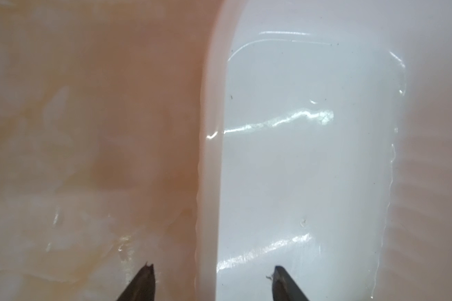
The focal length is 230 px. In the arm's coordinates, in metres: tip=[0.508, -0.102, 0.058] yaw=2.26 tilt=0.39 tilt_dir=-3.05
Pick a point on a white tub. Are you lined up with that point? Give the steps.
White tub: pixel (299, 157)
Going straight down, the gripper lands at: (194, 225)
Gap right in the picture ~ 0.063 m
Gap up in the picture ~ 0.036 m
Picture right, in the arm's axes = (cos(yaw), sin(yaw)) = (cos(2.26), sin(2.26)) = (-0.636, 0.772)
Picture up, in the arm's axes = (-sin(yaw), cos(yaw)) = (-0.772, -0.636)
Move = gap right * picture right + gap up * picture up = 0.063 * (-0.636, 0.772) + 0.036 * (-0.772, -0.636) = (-0.068, 0.026) m
Target = tip + move = (0.508, -0.102) + (-0.068, 0.026) = (0.440, -0.076) m
Distance to move = sqrt((-0.068)**2 + 0.026**2) = 0.073 m
Lined up (within 0.02 m)? 0.073 >= 0.02, so no
